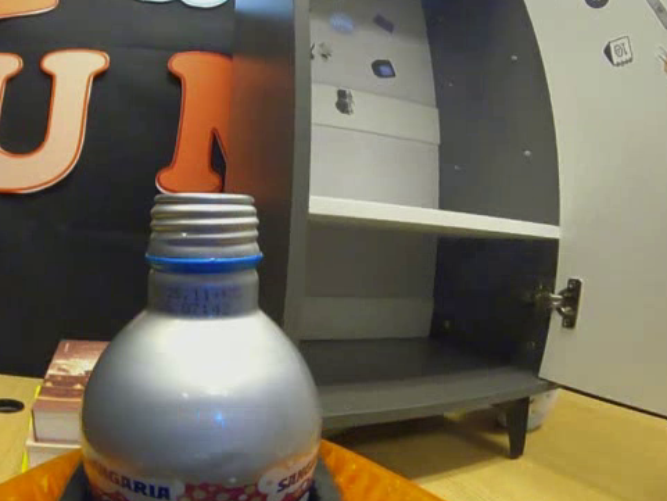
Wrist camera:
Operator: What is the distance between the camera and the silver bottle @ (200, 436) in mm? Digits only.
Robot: 80
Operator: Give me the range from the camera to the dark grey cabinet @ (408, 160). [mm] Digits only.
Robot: 723
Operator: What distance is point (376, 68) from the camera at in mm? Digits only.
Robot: 705
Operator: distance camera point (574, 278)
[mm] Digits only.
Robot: 477
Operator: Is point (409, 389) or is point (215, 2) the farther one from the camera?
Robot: point (215, 2)
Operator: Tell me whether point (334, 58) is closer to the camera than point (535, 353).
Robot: No
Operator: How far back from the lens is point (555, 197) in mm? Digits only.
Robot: 518
